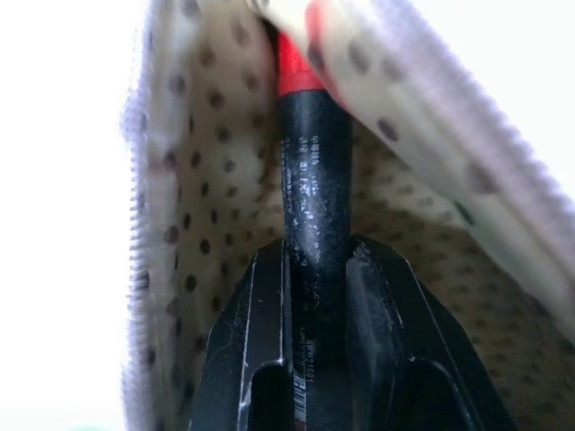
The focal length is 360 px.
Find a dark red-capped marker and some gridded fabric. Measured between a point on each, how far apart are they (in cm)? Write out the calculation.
Dark red-capped marker: at (316, 126), depth ≈ 7.7 cm
Gridded fabric: at (216, 168), depth ≈ 9.1 cm
Gap in the image plane ≈ 2.5 cm
Depth gap = 9.1 − 7.7 = 1.4 cm
Straight-line distance = √(gap in the image plane² + depth gap²) = √(2.5² + 1.4²) = 2.9 cm
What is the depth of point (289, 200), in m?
0.084
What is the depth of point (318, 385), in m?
0.086
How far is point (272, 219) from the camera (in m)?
0.103
